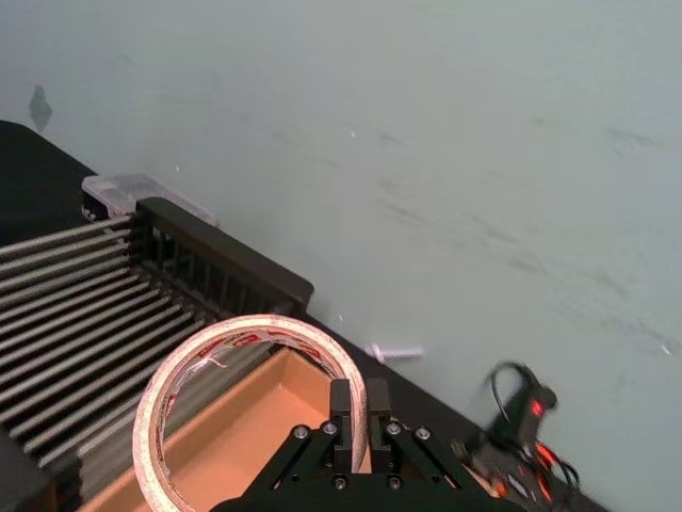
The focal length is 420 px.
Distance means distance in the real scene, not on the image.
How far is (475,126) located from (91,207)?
18.20 inches

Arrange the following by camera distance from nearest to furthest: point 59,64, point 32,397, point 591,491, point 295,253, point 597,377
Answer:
point 32,397
point 597,377
point 591,491
point 295,253
point 59,64

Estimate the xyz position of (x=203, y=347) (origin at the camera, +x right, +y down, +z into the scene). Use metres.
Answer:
(-0.063, 0.038, 0.186)

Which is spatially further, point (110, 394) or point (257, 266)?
point (257, 266)

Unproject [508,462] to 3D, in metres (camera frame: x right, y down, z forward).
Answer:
(0.128, 0.155, 0.324)

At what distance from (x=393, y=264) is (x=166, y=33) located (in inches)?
15.42

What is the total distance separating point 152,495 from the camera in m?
0.152

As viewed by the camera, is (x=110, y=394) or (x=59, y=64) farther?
(x=59, y=64)

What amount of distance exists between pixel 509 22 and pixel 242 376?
1.115ft

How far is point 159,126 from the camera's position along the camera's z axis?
21.94 inches

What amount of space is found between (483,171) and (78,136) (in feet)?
2.122

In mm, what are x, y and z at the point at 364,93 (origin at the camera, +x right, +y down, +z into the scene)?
(20, -156, 385)

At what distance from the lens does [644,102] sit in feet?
0.918

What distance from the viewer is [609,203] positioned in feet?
1.006

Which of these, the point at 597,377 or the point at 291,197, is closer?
the point at 597,377

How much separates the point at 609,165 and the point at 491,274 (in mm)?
122

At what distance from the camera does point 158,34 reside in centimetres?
51.0

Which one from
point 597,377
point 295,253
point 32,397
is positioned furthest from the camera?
point 295,253

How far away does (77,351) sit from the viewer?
0.349m

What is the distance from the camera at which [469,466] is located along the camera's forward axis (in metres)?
0.325

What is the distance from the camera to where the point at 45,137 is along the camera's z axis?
729 mm

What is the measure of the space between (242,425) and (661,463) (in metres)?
0.343

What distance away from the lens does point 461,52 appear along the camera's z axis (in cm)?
33.2
